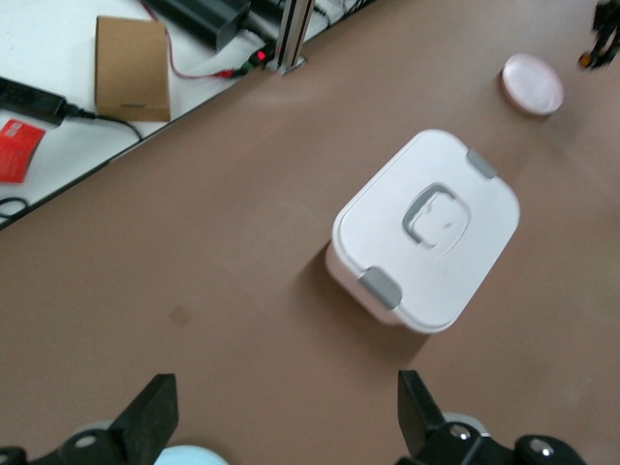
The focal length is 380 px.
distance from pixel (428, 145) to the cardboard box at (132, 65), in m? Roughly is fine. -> 0.56
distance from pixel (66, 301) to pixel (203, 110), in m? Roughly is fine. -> 0.42
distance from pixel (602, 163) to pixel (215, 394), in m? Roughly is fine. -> 1.11
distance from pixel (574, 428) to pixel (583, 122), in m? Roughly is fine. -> 0.80
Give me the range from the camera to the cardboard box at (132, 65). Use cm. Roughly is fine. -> 68
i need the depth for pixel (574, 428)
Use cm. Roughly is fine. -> 72
